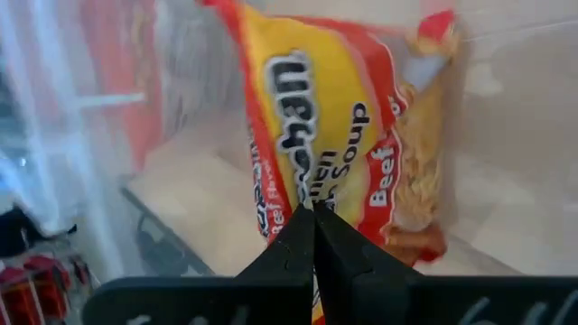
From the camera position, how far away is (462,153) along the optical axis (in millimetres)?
152

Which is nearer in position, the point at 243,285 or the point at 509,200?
the point at 243,285

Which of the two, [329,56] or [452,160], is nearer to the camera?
[329,56]

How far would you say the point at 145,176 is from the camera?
0.397 meters

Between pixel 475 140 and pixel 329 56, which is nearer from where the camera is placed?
pixel 329 56

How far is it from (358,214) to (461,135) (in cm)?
7.3

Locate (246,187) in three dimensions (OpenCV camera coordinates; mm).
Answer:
(-38, 20, 270)

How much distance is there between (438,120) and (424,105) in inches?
0.52

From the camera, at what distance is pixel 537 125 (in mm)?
130

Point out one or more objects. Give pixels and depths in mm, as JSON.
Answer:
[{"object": "beef packet", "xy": [348, 135], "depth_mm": 109}]

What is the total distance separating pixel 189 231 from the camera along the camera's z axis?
357 millimetres

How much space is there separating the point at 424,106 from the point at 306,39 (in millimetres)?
73

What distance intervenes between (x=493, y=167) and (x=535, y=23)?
6.5cm

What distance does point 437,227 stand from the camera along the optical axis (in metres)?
0.164

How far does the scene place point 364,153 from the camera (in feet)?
0.383

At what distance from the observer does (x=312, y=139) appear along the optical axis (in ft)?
0.335

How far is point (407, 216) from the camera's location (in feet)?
0.494

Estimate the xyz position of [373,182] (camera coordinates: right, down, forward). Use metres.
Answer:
(0.038, 0.008, 0.128)
